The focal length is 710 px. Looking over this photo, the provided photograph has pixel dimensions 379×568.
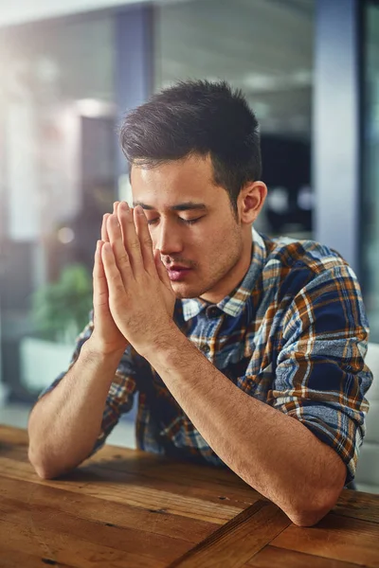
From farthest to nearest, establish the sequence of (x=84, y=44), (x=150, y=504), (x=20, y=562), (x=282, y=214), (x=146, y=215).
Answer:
(x=282, y=214)
(x=84, y=44)
(x=146, y=215)
(x=150, y=504)
(x=20, y=562)

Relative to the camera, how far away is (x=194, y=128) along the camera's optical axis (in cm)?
145

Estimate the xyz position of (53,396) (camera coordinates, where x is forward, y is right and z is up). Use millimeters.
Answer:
(1505, -290, -239)

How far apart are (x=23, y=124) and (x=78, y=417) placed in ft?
11.0

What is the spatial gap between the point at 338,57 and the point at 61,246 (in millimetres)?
2030

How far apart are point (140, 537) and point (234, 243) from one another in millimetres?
660

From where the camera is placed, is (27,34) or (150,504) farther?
(27,34)

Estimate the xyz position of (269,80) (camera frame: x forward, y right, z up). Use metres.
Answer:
(6.95, 0.79, 2.00)

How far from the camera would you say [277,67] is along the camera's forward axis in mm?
6375

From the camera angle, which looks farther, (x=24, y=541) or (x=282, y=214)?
(x=282, y=214)

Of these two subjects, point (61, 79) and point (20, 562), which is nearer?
point (20, 562)

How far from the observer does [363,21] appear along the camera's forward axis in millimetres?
3154

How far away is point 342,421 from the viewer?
49.1 inches

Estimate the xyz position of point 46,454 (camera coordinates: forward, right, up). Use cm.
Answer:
(140, -28, -34)

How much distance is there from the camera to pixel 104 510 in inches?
47.7

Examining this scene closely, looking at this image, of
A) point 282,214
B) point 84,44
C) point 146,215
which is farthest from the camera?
point 282,214

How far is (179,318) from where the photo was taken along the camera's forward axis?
1621mm

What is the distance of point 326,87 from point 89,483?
2.39 m

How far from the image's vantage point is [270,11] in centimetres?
484

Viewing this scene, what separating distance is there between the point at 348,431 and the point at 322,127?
7.37 ft

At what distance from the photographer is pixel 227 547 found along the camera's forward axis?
1.05m

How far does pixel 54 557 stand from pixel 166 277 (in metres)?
0.56

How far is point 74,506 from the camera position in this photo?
4.06 ft
